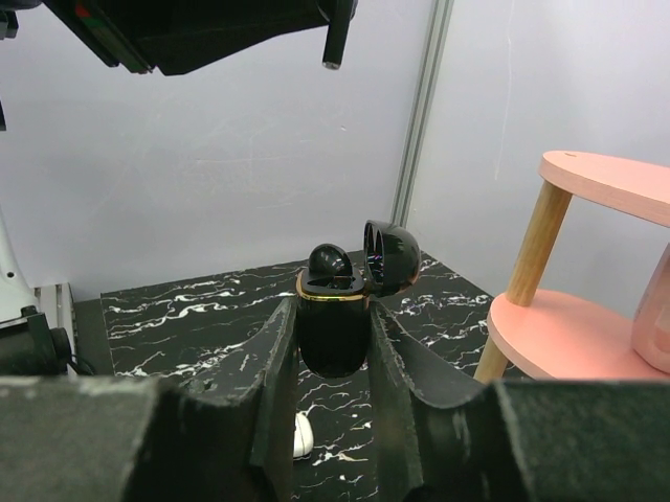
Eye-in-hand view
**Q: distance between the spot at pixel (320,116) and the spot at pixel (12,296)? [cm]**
60.8 centimetres

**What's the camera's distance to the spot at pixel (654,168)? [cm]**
39.0 centimetres

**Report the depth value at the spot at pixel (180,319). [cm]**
66.7 centimetres

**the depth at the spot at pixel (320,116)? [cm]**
82.5 centimetres

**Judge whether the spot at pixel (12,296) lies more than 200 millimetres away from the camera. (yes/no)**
yes

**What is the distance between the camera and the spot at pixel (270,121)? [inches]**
30.5 inches

